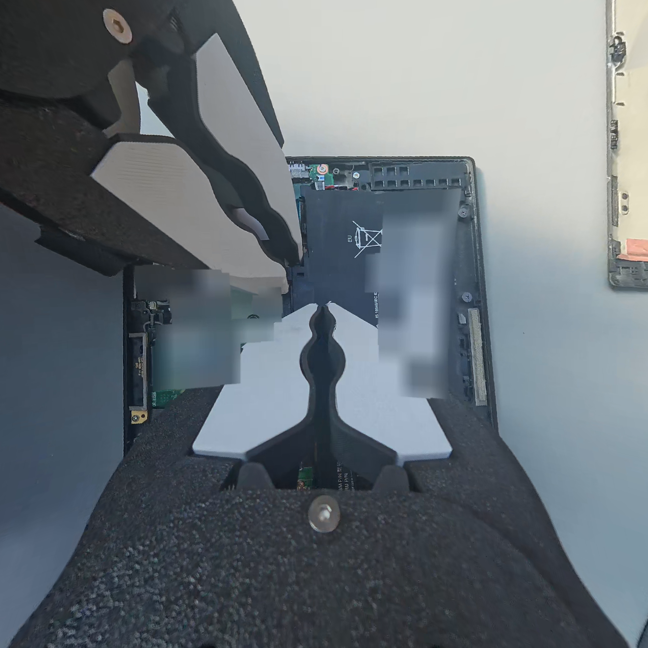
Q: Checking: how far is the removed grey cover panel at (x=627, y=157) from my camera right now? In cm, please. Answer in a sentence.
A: The z-distance from the camera to the removed grey cover panel at (x=627, y=157) is 18.0 cm.
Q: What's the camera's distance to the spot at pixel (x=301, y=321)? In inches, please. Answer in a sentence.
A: The estimated depth of the spot at pixel (x=301, y=321) from the camera is 4.3 in.
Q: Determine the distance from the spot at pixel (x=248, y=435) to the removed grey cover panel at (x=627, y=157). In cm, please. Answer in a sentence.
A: The straight-line distance between the spot at pixel (x=248, y=435) and the removed grey cover panel at (x=627, y=157) is 28.3 cm.
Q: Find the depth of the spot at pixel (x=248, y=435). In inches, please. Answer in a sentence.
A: The distance between the lens and the spot at pixel (x=248, y=435) is 2.6 in.
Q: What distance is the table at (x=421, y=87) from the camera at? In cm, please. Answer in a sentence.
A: The camera is separated from the table at (x=421, y=87) by 18.1 cm.
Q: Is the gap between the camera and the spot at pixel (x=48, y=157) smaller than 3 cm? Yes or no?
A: no
